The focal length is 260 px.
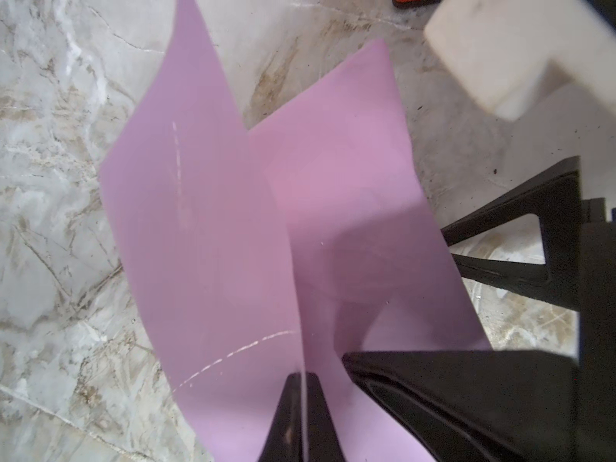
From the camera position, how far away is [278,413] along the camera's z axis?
0.072 metres

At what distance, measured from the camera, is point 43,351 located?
245 mm

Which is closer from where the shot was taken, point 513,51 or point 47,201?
point 513,51

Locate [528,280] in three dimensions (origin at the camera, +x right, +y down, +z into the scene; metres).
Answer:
(0.113, 0.024, 0.133)

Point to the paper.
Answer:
(201,240)

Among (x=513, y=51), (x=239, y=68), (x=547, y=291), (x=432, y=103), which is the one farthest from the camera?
(x=239, y=68)

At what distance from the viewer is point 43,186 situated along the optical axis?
24.4 centimetres

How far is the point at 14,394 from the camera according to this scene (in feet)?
0.831

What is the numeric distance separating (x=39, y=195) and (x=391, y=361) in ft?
1.096

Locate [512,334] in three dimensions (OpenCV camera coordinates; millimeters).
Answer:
(132, 63, 166)

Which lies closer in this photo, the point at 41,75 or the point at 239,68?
the point at 239,68

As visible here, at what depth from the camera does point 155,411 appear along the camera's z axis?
8.66 inches

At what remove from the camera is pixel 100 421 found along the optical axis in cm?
23.2

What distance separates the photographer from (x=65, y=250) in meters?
0.239

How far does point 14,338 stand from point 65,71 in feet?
0.814

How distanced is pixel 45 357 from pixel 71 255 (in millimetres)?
102

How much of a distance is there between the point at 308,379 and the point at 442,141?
163mm

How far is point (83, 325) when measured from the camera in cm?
23.5
